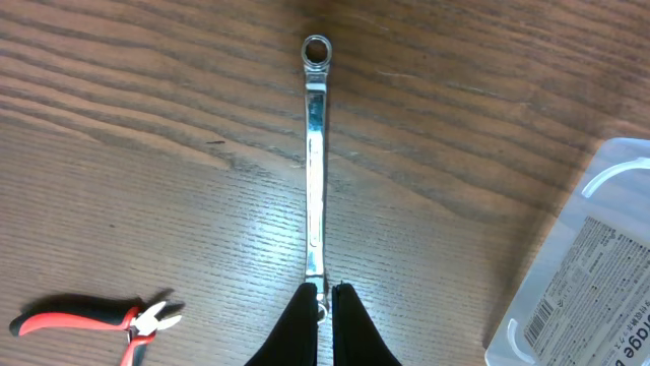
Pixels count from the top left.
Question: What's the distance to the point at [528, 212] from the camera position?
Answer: roughly 0.196m

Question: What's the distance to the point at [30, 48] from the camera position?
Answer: roughly 0.171m

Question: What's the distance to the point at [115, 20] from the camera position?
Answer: roughly 0.167m

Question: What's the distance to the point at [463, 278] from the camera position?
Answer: roughly 0.209m

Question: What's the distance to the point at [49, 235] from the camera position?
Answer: roughly 0.202m

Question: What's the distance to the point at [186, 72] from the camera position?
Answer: roughly 0.174m

